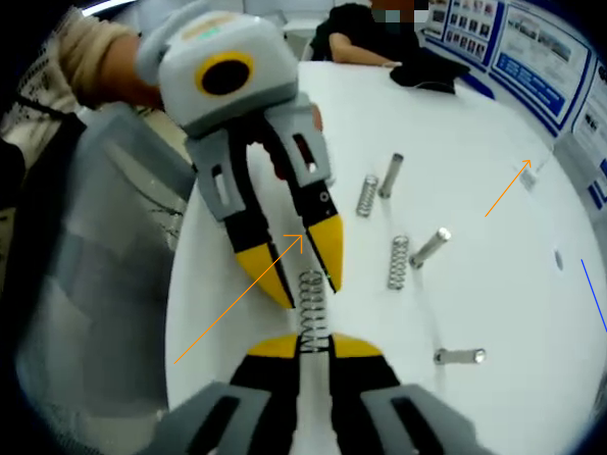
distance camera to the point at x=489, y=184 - 24.6 cm
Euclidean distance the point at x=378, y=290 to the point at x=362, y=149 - 19.2 cm
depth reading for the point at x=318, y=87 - 39.5 cm
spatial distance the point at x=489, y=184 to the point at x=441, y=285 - 22.1 cm
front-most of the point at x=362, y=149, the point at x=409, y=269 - the point at x=409, y=269
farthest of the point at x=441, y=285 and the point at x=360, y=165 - the point at x=360, y=165
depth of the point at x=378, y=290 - 17.8 cm
